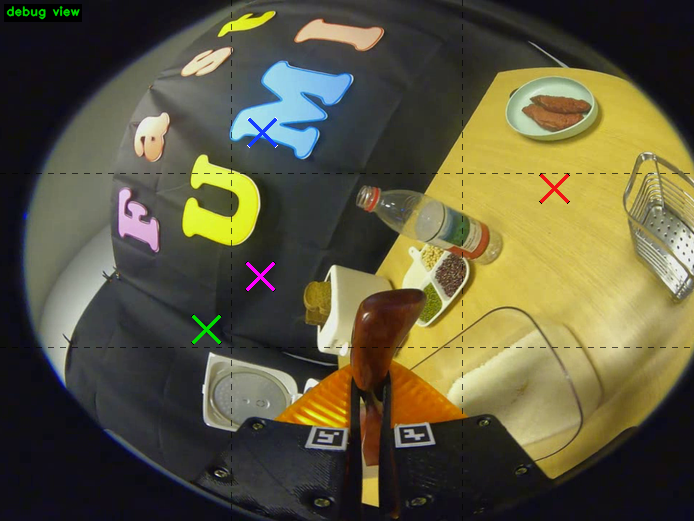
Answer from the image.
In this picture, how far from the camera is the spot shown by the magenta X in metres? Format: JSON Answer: {"estimate_m": 0.869}
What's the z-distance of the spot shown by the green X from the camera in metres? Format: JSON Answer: {"estimate_m": 1.028}
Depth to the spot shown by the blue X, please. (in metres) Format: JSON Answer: {"estimate_m": 0.602}
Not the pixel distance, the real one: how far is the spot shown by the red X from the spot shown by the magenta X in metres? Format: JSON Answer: {"estimate_m": 0.926}
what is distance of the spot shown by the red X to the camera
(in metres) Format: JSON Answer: {"estimate_m": 0.213}
